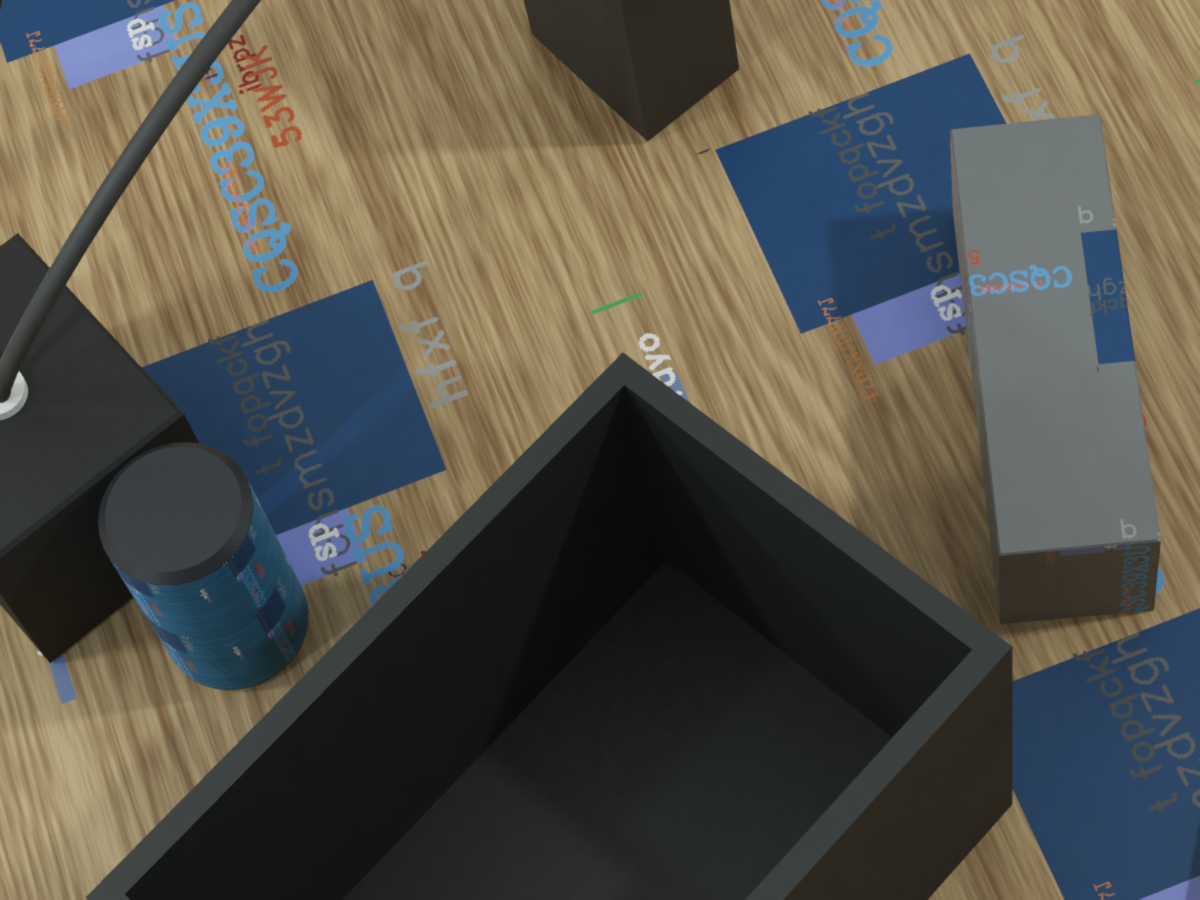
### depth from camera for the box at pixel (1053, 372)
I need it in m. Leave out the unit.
1.31

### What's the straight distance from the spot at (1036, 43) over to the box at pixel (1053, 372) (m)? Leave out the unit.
0.23

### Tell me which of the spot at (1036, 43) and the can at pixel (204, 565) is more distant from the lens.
spot at (1036, 43)

